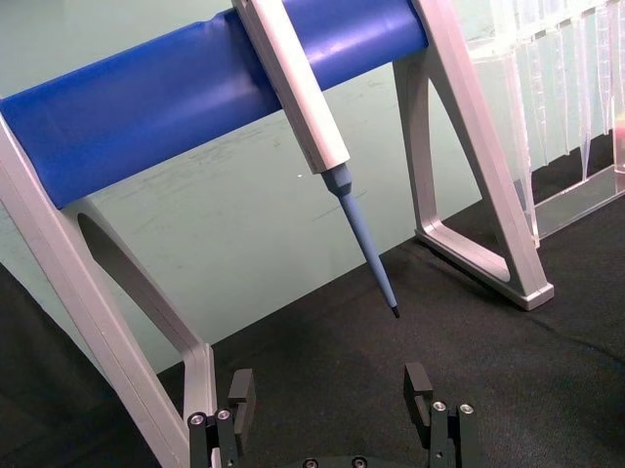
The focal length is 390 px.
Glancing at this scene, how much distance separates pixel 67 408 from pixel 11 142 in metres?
0.49

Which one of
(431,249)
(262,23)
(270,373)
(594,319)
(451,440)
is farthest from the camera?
(431,249)

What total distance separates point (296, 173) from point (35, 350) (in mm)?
481

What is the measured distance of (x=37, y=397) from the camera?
21.16 inches

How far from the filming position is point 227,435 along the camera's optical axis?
13.2 centimetres

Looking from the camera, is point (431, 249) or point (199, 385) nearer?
point (199, 385)

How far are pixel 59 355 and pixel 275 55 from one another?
56.5 centimetres

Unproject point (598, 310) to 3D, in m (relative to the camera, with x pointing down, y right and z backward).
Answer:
(0.059, 0.204, -0.274)

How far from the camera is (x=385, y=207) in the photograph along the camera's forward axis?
0.79 metres

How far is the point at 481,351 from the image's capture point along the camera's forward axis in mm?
280

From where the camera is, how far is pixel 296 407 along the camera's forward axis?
0.30 meters

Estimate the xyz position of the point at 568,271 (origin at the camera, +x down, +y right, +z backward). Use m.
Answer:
(0.036, 0.209, -0.313)

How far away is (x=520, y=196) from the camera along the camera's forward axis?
0.35 meters

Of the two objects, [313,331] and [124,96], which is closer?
[124,96]

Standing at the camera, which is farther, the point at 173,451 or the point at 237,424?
the point at 173,451

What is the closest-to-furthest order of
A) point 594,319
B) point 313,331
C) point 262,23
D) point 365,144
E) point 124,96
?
point 262,23 → point 124,96 → point 594,319 → point 313,331 → point 365,144

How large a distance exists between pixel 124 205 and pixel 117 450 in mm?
393

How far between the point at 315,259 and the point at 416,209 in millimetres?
367

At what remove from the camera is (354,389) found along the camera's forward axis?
29.1cm

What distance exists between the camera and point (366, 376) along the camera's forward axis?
298 millimetres

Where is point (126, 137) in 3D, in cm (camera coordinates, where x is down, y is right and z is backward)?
(-5.6, -11.7, -23.8)

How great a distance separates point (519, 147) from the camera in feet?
1.09

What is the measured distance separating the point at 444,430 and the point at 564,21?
358 mm
